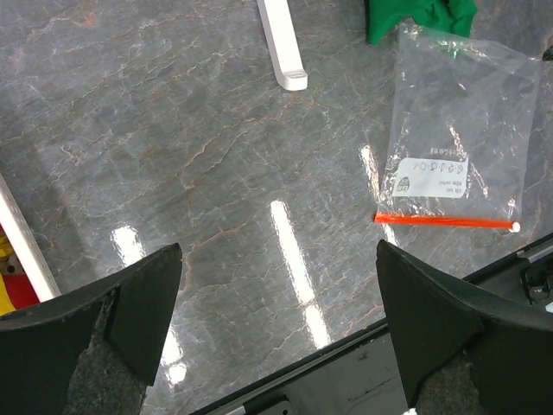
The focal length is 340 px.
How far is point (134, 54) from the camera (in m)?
0.361
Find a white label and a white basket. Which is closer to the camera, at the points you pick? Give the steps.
White label: at (427, 177), depth ~ 47.8 cm
White basket: at (15, 228), depth ~ 25.1 cm
Comparison: 25.1 < 47.8
Closer to the camera: white basket
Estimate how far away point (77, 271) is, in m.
0.343
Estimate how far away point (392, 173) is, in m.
0.460
